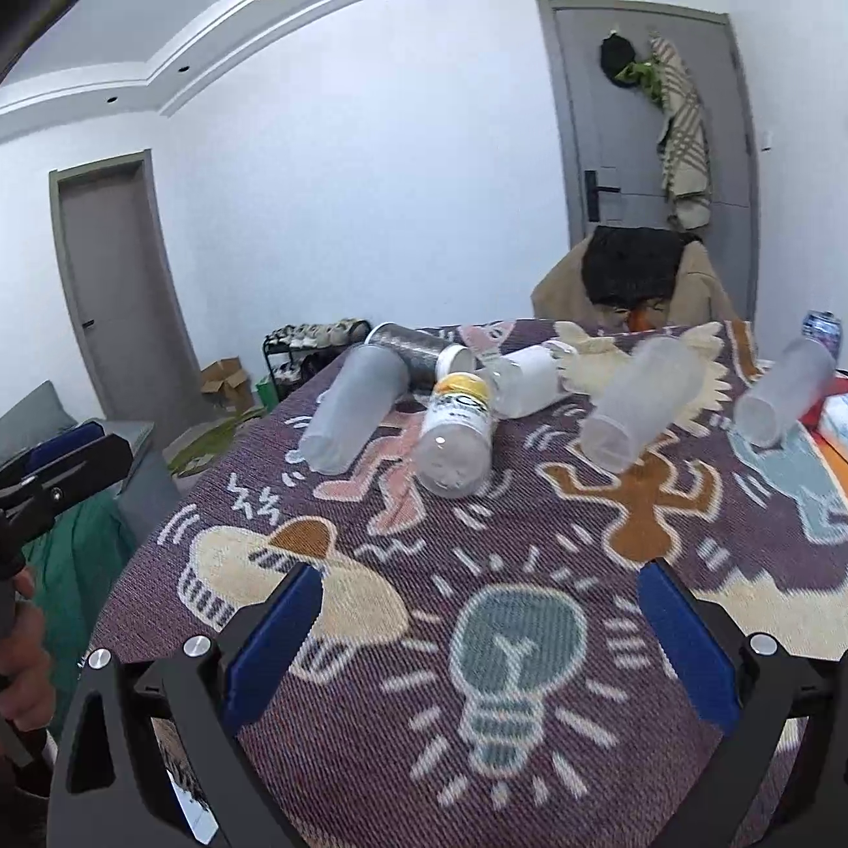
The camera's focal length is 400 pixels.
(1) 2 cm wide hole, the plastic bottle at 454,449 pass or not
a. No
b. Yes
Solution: a. No
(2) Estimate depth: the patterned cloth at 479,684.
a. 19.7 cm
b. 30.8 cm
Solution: a. 19.7 cm
